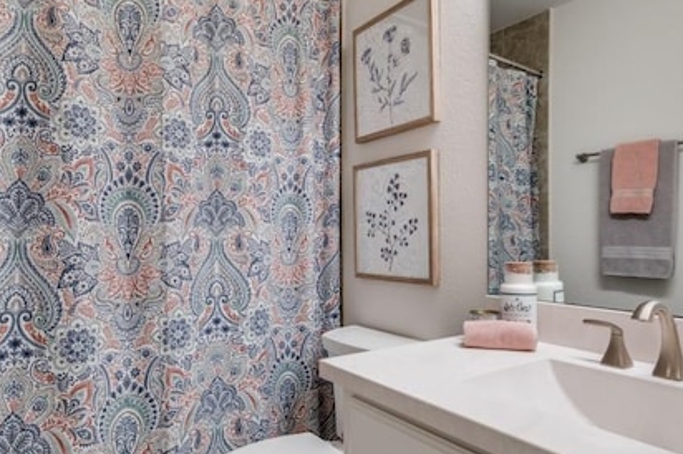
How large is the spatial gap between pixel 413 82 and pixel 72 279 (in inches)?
47.2

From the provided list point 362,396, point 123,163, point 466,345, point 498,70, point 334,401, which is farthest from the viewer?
point 334,401

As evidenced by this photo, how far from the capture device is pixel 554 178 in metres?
1.17

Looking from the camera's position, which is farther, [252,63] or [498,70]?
[252,63]

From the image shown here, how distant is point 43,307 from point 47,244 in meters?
0.18

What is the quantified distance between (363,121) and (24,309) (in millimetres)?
1229

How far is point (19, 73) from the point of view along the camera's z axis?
1.40 m

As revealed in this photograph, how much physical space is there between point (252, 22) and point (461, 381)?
4.90 feet

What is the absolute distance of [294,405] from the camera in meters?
1.78

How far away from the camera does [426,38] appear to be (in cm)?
144

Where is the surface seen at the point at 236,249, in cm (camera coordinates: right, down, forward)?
(-37, 8, 167)

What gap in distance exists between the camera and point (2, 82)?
137 cm

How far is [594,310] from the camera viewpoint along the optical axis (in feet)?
3.37

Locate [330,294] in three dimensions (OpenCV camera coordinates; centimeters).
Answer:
(-4, 27, 186)

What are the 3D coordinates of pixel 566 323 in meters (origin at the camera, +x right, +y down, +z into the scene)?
(0.54, 0.23, 1.07)

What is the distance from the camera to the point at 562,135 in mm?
1148

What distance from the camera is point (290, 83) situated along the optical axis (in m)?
1.83

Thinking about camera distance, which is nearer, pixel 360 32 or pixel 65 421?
pixel 65 421

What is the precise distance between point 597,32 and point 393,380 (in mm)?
930

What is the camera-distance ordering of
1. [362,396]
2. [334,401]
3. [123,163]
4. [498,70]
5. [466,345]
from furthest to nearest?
[334,401], [123,163], [498,70], [466,345], [362,396]

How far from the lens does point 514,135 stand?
50.0 inches

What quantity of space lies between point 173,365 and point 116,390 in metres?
0.17

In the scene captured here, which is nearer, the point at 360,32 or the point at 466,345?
the point at 466,345
